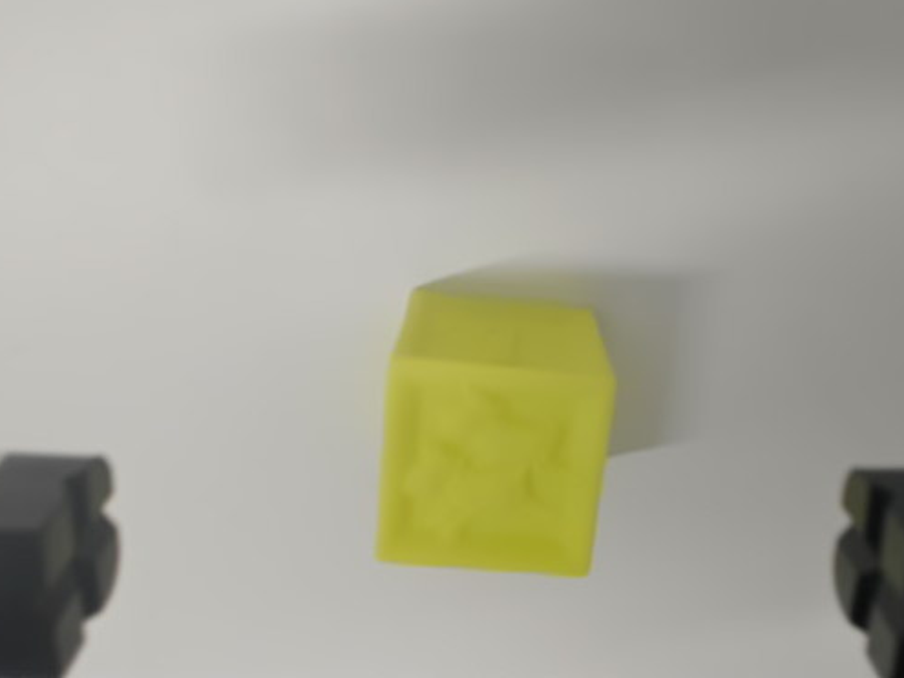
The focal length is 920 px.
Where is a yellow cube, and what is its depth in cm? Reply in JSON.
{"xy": [501, 384], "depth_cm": 21.9}
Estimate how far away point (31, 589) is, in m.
0.089
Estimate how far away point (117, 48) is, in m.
0.251
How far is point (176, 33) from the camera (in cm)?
25.0
